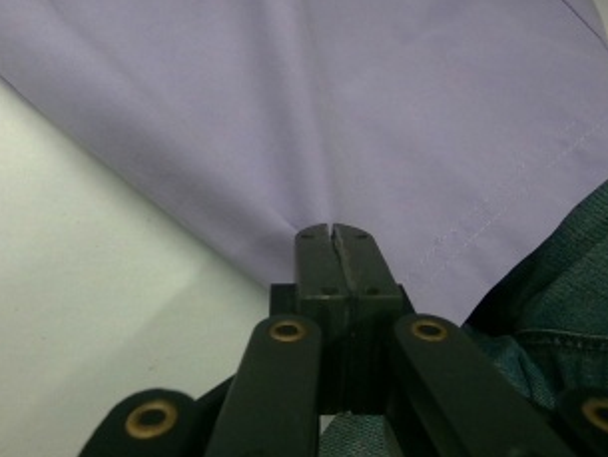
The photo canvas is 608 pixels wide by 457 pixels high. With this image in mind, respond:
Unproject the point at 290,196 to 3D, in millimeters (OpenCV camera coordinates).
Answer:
(-3, -8, 105)

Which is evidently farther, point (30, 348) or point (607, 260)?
point (607, 260)

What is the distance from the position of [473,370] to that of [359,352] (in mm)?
23

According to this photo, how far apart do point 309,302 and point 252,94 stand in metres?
0.066

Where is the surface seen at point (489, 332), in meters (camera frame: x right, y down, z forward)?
(0.118, 0.066, 0.277)

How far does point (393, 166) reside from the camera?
0.412ft

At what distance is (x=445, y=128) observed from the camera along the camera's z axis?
13.9 cm

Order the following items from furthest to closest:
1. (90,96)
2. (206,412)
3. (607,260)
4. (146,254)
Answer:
(607,260), (146,254), (90,96), (206,412)

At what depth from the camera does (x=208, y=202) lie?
4.07 inches

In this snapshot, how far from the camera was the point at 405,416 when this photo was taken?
0.231ft

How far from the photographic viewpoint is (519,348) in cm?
24.1

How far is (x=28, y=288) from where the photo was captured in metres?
0.121

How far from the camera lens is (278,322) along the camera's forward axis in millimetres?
73

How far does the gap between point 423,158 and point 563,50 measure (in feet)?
0.287

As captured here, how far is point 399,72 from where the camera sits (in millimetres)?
145

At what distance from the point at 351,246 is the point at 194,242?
60mm

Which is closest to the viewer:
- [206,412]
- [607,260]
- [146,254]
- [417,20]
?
[206,412]

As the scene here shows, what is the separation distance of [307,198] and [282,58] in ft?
0.144

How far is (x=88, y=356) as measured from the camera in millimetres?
117

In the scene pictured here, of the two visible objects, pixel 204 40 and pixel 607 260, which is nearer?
pixel 204 40

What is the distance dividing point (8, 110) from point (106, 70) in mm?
58

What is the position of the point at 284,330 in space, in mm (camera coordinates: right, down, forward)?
(-3, 17, 73)

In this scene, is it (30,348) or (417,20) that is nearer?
(30,348)
